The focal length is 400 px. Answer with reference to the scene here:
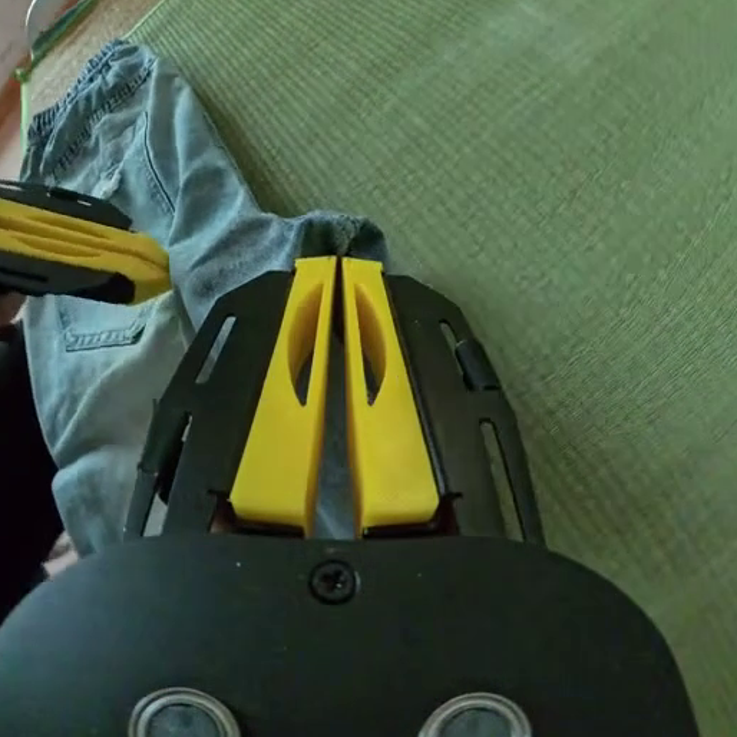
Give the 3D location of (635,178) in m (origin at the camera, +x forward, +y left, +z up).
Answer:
(0.190, -0.161, 0.101)

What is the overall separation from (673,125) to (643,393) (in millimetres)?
164

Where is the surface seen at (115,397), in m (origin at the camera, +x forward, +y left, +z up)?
(0.280, 0.195, -0.031)

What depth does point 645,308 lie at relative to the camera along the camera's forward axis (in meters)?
0.190

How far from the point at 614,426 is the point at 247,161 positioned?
12.06 inches

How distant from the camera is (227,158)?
0.250m

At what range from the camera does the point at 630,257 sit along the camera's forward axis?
193 mm

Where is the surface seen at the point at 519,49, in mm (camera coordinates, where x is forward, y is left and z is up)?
(210, -112, 212)

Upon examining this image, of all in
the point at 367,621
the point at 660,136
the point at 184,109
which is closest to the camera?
the point at 367,621

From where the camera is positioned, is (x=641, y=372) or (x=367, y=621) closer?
(x=367, y=621)

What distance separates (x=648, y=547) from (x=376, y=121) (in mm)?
315

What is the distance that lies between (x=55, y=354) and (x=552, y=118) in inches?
17.46

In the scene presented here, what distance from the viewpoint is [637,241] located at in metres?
0.191

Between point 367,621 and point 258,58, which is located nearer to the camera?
point 367,621

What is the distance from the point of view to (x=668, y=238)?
185mm

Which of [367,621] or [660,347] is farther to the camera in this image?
[660,347]

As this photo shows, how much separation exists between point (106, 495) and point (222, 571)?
30.2 cm

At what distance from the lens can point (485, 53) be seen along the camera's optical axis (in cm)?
21.8

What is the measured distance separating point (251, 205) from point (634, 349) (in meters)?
0.244

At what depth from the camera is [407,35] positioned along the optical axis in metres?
0.236

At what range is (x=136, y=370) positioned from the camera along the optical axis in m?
0.274

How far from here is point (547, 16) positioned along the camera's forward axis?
20.1 cm

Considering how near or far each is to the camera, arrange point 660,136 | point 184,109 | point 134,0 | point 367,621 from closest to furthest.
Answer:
point 367,621 < point 660,136 < point 184,109 < point 134,0
